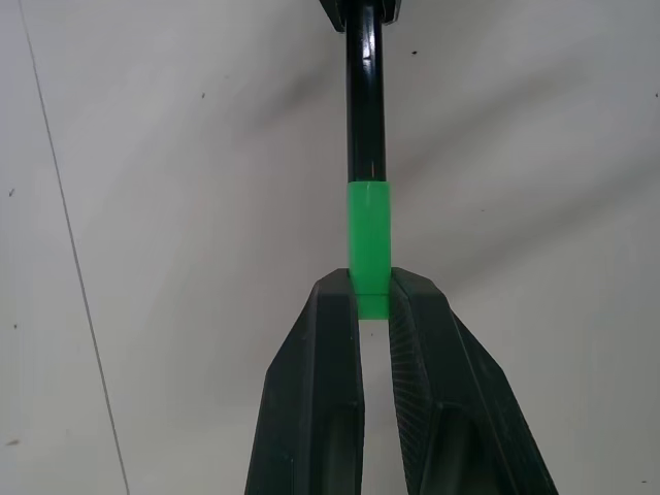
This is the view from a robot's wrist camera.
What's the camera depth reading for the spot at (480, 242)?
About 15.3 cm from the camera.
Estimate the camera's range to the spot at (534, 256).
Close to 14.6 cm.
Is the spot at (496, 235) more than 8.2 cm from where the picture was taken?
Yes
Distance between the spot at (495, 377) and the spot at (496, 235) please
Straight line: 9.6 cm.
